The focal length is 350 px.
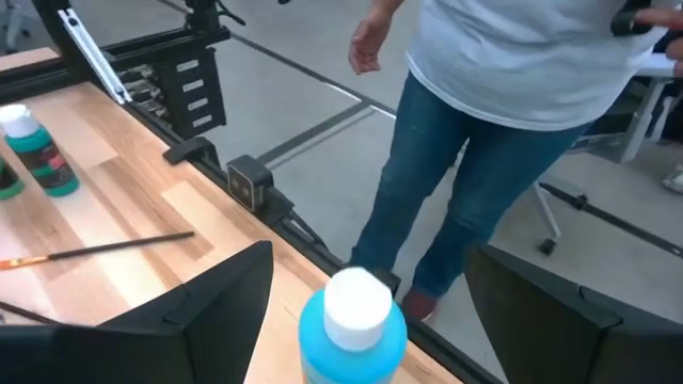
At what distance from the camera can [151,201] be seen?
0.392 m

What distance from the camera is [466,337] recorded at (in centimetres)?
113.3

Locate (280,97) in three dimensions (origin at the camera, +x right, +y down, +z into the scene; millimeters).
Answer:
(-385, -589, 2086)

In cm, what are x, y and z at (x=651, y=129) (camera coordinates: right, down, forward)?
(100.5, -21.4, 111.5)

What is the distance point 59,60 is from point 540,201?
1574mm

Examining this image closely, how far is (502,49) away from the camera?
504 mm

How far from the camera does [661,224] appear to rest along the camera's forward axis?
1546 millimetres

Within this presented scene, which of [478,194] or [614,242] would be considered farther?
[614,242]

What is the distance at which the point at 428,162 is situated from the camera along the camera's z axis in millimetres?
762

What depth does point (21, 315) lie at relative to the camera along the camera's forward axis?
291 mm

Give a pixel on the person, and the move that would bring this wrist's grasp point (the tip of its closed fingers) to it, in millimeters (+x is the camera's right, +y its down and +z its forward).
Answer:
(502, 117), offset (263, -152, 484)

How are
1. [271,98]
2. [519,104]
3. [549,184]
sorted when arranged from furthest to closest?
1. [271,98]
2. [549,184]
3. [519,104]

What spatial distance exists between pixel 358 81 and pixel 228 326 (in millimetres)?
2355

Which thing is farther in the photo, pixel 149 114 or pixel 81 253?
pixel 149 114

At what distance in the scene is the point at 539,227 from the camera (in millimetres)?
1496

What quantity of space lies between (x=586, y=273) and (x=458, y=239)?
835 millimetres

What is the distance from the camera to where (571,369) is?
0.065 metres

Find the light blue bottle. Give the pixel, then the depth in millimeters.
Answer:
[352,331], 131 millimeters

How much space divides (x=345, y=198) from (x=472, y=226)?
746 millimetres
